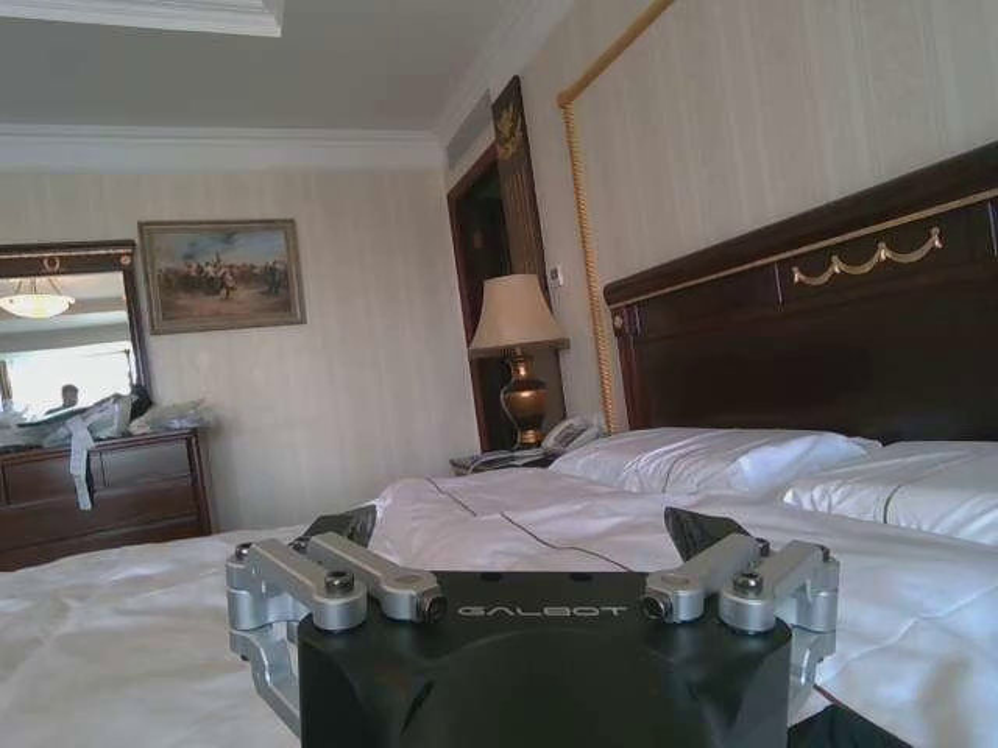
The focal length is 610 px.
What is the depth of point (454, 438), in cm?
383.7
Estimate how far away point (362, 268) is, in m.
3.683
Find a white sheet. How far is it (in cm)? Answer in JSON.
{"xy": [116, 658], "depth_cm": 78.7}
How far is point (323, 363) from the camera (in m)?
3.571
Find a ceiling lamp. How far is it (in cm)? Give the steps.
Location: (28, 303)
Edges: (37, 279), (37, 318)
Apparent size = 318 − 279 = 39 px
True size ≈ 19.7 cm
Distance = focal length × true size / apparent size = 610 × 19.7 / 39 = 308.1 cm
